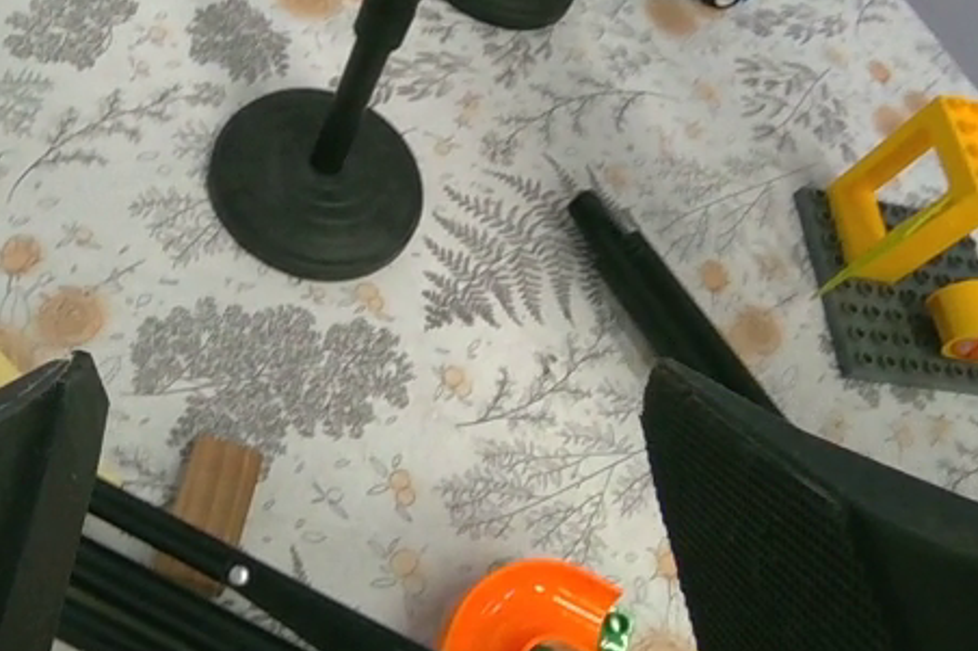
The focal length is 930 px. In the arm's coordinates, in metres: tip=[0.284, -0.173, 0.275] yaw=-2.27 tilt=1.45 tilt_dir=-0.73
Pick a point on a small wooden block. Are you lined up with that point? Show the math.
Small wooden block: at (219, 479)
Spot straight below the gripper: (207, 613)
Error right in the image ≈ 0.005 m
Error up in the image ≈ 0.063 m
Image right, in the arm's axes = (cos(yaw), sin(yaw)) = (cos(-2.27), sin(-2.27)) = (-0.644, -0.765)
Image up, in the arm's axes = (-sin(yaw), cos(yaw)) = (0.765, -0.644)
Move = error right × image right + error up × image up = 0.005 × (-0.644, -0.765) + 0.063 × (0.765, -0.644) = (0.045, -0.044) m
Target = tip + move = (0.284, -0.173) + (0.045, -0.044) = (0.329, -0.217) m
Distance to move = √(0.045² + (-0.044)²) = 0.063 m
Lined up (within 0.02 m)? 0.063 ≥ 0.02, so no
